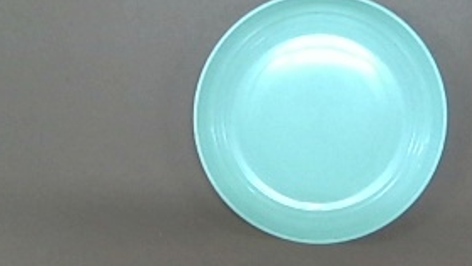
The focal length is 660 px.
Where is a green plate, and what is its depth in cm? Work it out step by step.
Pixel: (319, 120)
Edges: (193, 117), (447, 117)
Size in the image = 447 - 193 = 254 px
Real size ≈ 19.9 cm
Depth = focal length · real size / size in the image = 660 · 19.9 / 254 = 51.7 cm
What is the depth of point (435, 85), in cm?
50.9
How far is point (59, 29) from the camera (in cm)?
52.3
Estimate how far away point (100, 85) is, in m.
0.530
